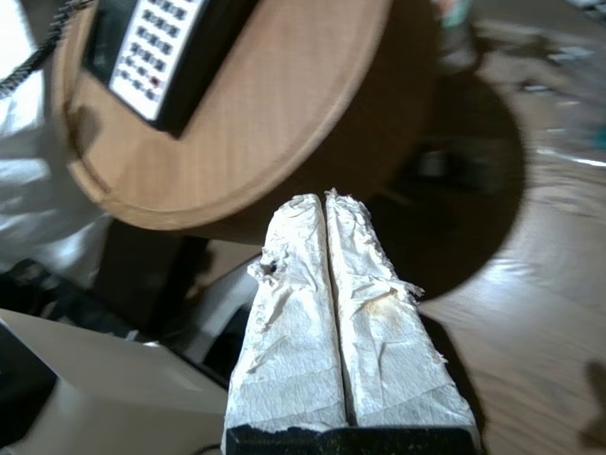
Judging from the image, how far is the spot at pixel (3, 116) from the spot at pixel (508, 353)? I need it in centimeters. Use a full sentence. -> The actual distance between the spot at pixel (3, 116) and the spot at pixel (508, 353) is close to 89.0 centimeters.
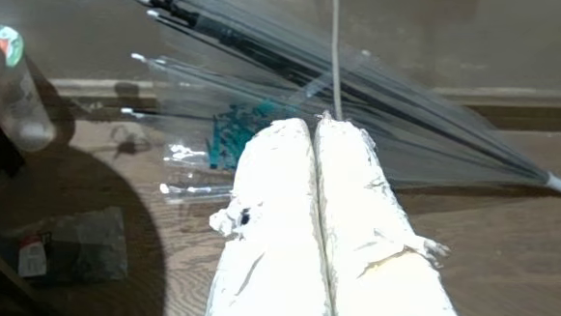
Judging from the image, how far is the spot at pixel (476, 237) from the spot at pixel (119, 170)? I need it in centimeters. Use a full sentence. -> The actual distance between the spot at pixel (476, 237) and the spot at pixel (119, 170) is close to 50.3 centimeters.
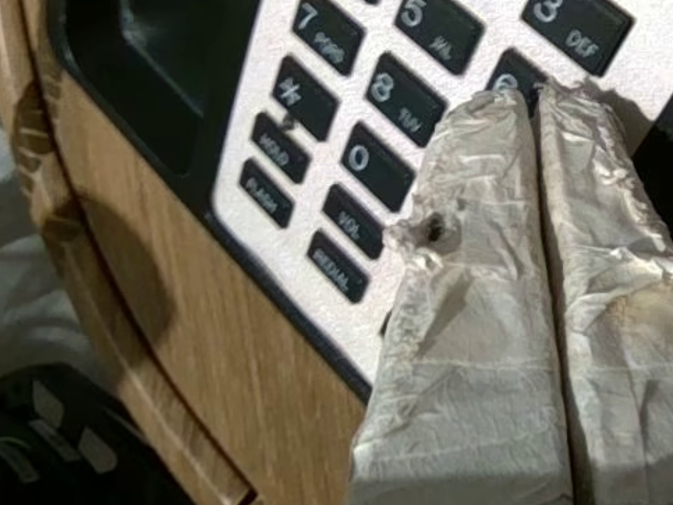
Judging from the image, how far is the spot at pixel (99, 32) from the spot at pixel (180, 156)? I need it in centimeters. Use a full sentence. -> The actual distance between the spot at pixel (99, 32) and the spot at pixel (180, 156) is close to 4.3 centimeters.
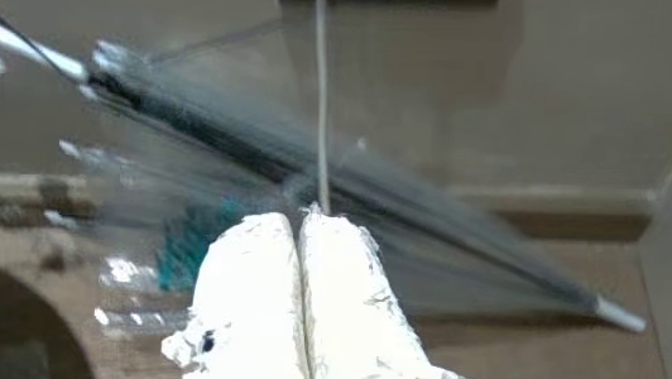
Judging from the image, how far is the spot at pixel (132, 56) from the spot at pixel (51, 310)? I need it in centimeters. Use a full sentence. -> The actual distance between the spot at pixel (132, 56) and the spot at pixel (51, 310) is close to 32.2 centimeters.
